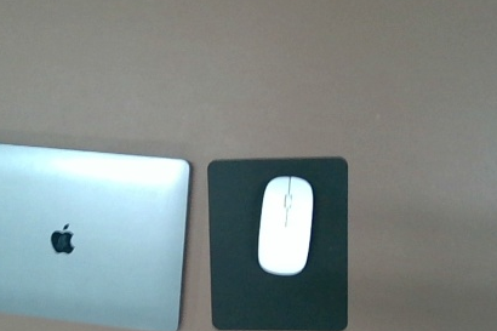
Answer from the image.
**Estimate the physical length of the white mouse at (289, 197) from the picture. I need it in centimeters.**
Around 11.4 centimeters, longest side.

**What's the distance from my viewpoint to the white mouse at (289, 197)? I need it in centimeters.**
Close to 53.7 centimeters.

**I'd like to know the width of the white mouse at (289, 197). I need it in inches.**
It's about 2.3 inches across.

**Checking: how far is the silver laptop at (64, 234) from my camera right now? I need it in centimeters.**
Roughly 57.4 centimeters from the viewpoint.

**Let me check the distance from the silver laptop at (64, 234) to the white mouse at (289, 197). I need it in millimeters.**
They're about 277 millimeters apart.

